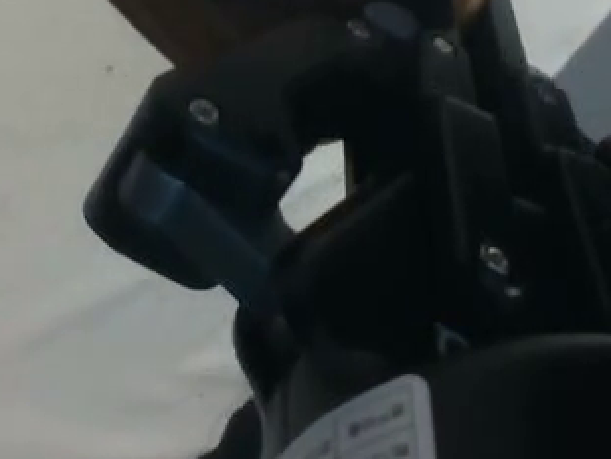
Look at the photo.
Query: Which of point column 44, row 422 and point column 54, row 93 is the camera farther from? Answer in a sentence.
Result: Between point column 54, row 93 and point column 44, row 422, the one that lies farther from the camera is point column 44, row 422.
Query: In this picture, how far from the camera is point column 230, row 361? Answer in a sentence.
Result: In camera coordinates, point column 230, row 361 has a depth of 0.913 m.
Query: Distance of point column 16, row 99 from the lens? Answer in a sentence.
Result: Point column 16, row 99 lies at roughly 0.471 m from the camera.
